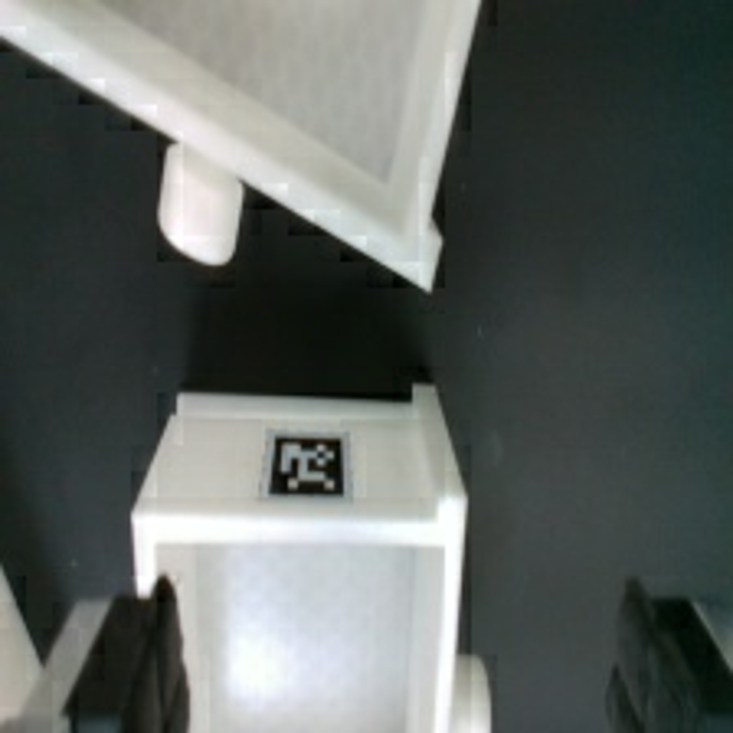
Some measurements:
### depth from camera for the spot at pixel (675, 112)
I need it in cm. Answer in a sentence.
From where the picture was taken, the spot at pixel (675, 112) is about 16.2 centimeters away.

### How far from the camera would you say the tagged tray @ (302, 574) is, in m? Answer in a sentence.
The tagged tray @ (302, 574) sits 0.182 meters from the camera.

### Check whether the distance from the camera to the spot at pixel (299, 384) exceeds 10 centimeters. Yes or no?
Yes.

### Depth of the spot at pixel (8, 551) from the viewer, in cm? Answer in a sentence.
The spot at pixel (8, 551) is at a depth of 17.4 centimeters.

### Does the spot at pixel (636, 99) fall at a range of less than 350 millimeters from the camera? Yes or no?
Yes.

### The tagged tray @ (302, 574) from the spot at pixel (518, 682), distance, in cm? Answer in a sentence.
A straight line from the tagged tray @ (302, 574) to the spot at pixel (518, 682) would be 8.8 centimeters long.

